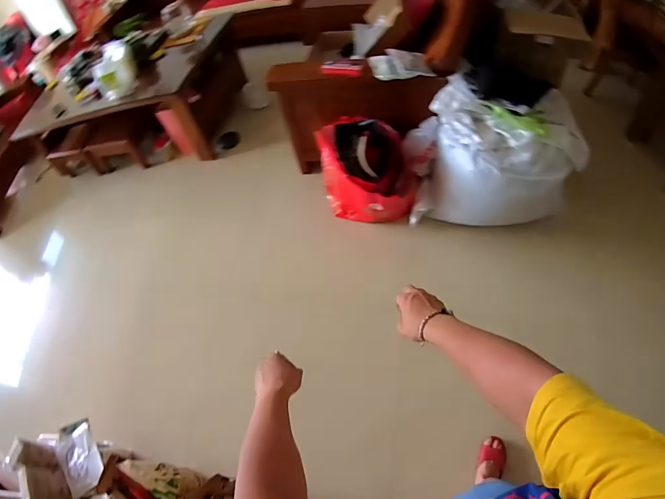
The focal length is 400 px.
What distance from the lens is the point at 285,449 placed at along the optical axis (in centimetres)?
41.1

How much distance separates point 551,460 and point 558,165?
1.207 metres

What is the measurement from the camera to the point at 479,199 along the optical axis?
53.39 inches

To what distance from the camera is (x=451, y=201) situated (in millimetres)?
1472

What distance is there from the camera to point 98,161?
223.4cm

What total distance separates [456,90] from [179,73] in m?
1.645

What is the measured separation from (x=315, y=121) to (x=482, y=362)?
51.71 inches

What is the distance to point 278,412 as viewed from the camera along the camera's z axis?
0.483 meters

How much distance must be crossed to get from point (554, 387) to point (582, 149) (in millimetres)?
1215

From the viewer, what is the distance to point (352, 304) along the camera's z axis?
63.35 inches

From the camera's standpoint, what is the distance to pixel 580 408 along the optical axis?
283 millimetres

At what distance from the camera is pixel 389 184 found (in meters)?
1.481

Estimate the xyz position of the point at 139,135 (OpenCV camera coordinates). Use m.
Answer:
(-1.129, -0.691, 2.095)

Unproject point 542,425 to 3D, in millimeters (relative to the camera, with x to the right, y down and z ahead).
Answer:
(192, 158, 306)

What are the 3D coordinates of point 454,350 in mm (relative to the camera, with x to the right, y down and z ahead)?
(159, 131, 498)

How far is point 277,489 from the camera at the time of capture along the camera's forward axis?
1.114 ft
